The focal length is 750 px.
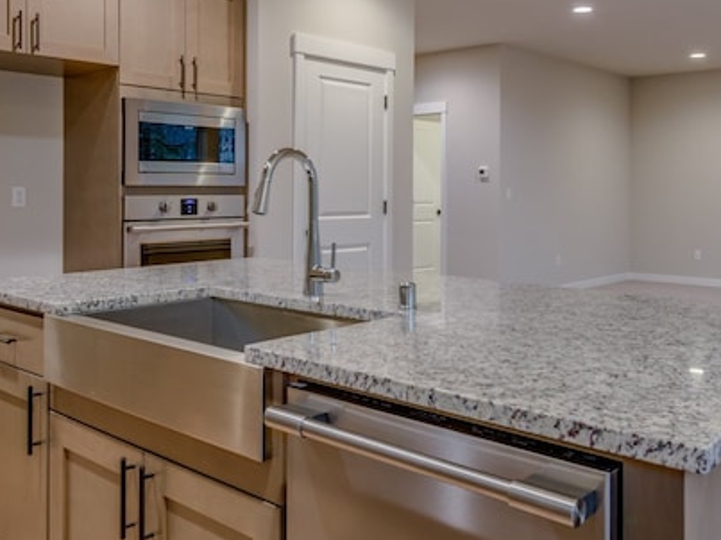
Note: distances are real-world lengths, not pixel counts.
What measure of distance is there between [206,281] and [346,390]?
1082mm

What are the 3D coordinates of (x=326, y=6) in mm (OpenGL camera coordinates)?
(-205, 1594, -4446)

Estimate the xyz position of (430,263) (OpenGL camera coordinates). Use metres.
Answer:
(0.80, 0.07, -8.49)

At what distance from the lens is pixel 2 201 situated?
396cm

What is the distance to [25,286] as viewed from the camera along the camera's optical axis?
2.07 metres

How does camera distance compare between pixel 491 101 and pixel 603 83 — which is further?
pixel 603 83

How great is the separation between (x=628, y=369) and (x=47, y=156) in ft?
12.2

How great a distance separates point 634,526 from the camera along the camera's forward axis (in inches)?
34.4

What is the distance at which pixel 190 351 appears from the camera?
141cm

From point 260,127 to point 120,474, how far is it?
9.13ft

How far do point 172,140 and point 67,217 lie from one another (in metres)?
0.80

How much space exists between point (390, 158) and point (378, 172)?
0.15 m

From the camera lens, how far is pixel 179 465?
1504 mm

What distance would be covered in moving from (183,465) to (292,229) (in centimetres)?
289

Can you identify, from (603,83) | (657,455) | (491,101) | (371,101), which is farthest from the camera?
(603,83)

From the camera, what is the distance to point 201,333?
2137 mm

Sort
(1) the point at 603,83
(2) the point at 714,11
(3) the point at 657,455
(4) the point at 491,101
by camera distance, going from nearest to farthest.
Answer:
(3) the point at 657,455 < (2) the point at 714,11 < (4) the point at 491,101 < (1) the point at 603,83

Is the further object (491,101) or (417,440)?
(491,101)

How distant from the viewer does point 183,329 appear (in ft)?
6.91

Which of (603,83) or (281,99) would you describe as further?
(603,83)

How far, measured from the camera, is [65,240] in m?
4.15

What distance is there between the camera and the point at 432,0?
5509 mm

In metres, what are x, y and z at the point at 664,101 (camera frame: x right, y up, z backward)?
(3.73, 2.07, -8.90)
